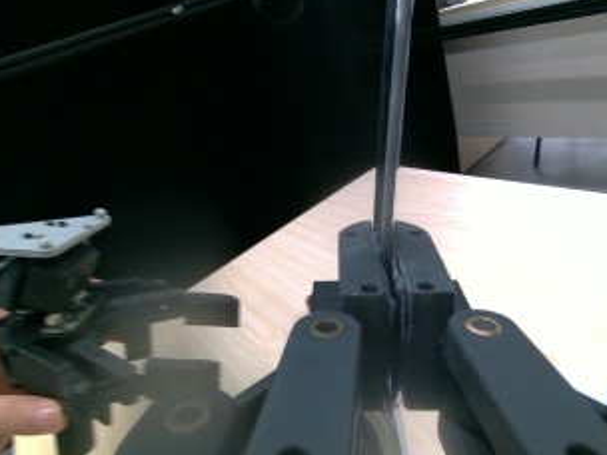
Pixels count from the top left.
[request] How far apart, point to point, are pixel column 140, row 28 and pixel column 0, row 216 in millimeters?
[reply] About 590 millimetres.
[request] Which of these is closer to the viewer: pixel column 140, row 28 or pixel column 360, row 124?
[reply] Pixel column 140, row 28.
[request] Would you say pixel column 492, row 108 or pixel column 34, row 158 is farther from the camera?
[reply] Pixel column 492, row 108.
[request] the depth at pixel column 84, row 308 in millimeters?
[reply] About 282 millimetres.
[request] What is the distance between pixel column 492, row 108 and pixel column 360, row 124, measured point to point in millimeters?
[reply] About 493 millimetres.
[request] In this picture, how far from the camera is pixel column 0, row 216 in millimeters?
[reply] About 1120 millimetres.
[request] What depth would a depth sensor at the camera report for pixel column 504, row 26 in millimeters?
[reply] About 1004 millimetres.
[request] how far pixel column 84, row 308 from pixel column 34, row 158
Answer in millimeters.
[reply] About 1023 millimetres.
